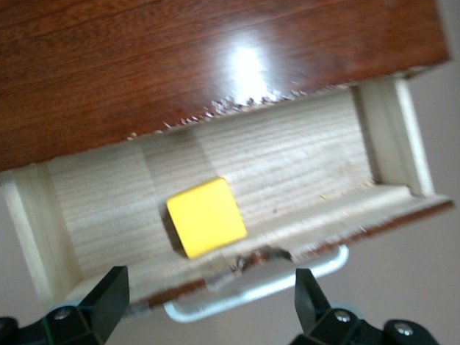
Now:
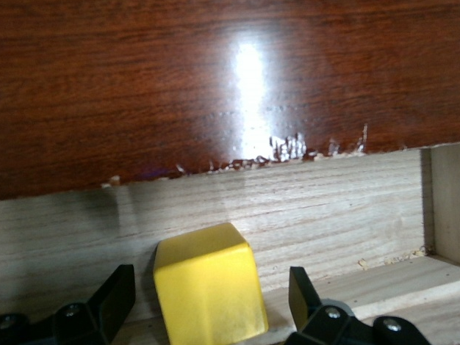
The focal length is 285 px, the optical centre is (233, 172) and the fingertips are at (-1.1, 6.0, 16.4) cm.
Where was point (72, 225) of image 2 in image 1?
[112, 191]
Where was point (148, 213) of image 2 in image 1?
[161, 177]
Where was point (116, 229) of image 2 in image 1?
[141, 190]
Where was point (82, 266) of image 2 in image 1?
[123, 218]
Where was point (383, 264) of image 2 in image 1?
[341, 196]
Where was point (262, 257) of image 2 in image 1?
[245, 199]
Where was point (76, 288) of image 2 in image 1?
[121, 233]
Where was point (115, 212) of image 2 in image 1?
[139, 179]
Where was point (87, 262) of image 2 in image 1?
[125, 215]
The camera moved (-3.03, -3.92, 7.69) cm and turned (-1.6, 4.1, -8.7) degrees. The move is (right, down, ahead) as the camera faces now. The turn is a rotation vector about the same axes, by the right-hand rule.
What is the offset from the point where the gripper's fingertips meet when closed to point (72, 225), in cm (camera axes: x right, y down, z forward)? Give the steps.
In image 1: (112, 191)
Lens distortion: small
Without the rotation = (112, 191) rotated by (1.6, -4.1, 8.7) degrees = (86, 163)
Shift in y = 163 - 225 = -62 px
Pixels from centre = 163 - 172 = -9 px
Depth = (focal length * move down - pixels from centre * move ahead) / shift = (285 * (-3.92) - (-9) * 7.69) / (-62) = (-1117.2 - (-69.21)) / (-62) = -1047.99 / (-62) = 16.9 cm
Right of the camera = (x - centre x) * depth / focal length = (72 - 233) * 16.9 / 285 = -9.5 cm
Down from the camera = (y - centre y) * depth / focal length = (225 - 172) * 16.9 / 285 = 3.1 cm
Offset = (right, down, depth) - fingertips = (-9.5, 3.1, 16.9) - (-1.1, 6.0, 16.4) = (-8.4, -2.9, 0.5) cm
Would the fingertips close on that exact spot? no
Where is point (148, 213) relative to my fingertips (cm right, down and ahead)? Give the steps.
In image 1: (161, 177)
Lens distortion: small
Without the rotation = (161, 177) rotated by (1.6, -4.1, 8.7) degrees = (140, 156)
Shift in y = 156 - 213 = -57 px
Pixels from centre = 156 - 172 = -16 px
Depth = (focal length * move down - pixels from centre * move ahead) / shift = (285 * (-3.92) - (-16) * 7.69) / (-57) = (-1117.2 - (-123.04)) / (-57) = -994.16 / (-57) = 17.4 cm
Right of the camera = (x - centre x) * depth / focal length = (148 - 233) * 17.4 / 285 = -5.2 cm
Down from the camera = (y - centre y) * depth / focal length = (213 - 172) * 17.4 / 285 = 2.5 cm
Offset = (right, down, depth) - fingertips = (-5.2, 2.5, 17.4) - (-1.1, 6.0, 16.4) = (-4.1, -3.5, 1.0) cm
Would the fingertips close on that exact spot? no
